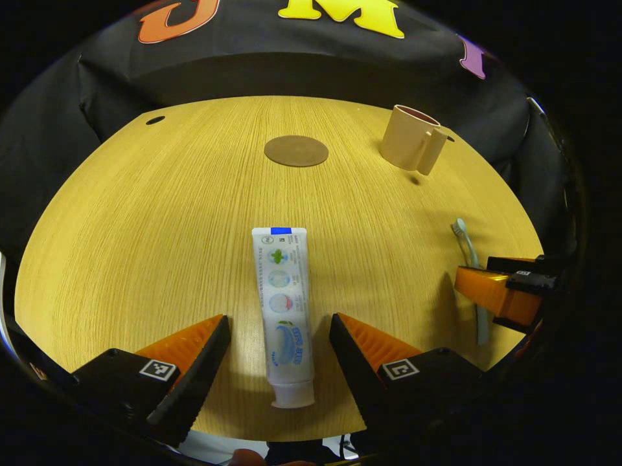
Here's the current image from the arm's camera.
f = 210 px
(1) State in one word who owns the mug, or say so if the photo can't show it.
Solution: Unknown
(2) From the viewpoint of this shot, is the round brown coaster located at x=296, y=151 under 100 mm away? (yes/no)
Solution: no
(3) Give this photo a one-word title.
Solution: Tabletop
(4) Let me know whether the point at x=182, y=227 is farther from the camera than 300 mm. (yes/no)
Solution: no
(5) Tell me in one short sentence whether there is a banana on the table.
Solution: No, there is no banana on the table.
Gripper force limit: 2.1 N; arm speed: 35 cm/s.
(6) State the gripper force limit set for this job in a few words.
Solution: 2.1 N
